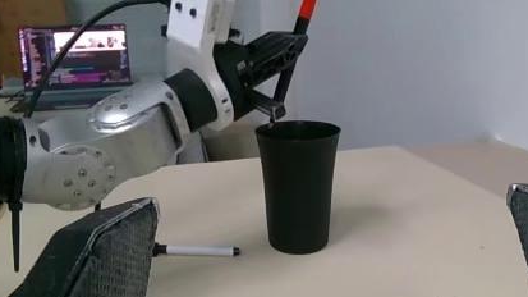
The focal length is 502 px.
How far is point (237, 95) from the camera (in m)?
0.407
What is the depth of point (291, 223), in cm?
47.1
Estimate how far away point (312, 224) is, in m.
0.478
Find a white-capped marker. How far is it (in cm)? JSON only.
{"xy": [196, 251], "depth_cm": 47.9}
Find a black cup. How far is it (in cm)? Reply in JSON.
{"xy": [298, 188], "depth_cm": 45.7}
